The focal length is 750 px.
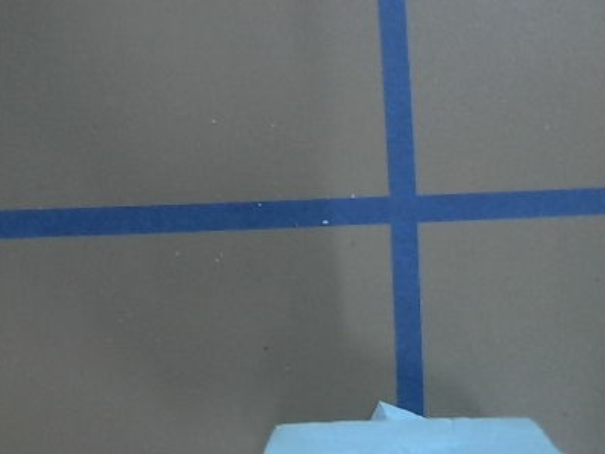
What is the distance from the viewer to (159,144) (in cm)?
27.9

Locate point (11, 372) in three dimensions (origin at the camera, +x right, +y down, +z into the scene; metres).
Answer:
(-0.101, 0.051, 0.280)

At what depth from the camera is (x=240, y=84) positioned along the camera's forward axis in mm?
277

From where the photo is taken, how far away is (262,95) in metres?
0.276

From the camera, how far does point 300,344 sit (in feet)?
0.893

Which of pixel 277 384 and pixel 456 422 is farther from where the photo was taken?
pixel 277 384

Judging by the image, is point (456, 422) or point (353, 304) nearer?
point (456, 422)

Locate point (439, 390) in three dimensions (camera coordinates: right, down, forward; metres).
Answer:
(0.049, 0.060, 0.267)

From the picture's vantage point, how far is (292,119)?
27.5 cm

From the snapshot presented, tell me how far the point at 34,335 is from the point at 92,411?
0.034 metres

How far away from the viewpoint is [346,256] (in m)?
0.272

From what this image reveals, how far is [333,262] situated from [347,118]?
5.2cm

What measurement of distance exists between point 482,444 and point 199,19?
0.660 feet

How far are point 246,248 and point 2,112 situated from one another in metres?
0.097

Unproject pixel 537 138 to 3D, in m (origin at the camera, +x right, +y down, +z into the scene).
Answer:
(0.086, -0.033, 0.268)

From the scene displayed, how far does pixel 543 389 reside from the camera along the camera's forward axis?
0.867 ft

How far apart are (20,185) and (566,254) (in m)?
0.197

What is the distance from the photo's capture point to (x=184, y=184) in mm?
277

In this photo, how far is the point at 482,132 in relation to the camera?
0.884ft

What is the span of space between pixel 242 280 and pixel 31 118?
93 millimetres
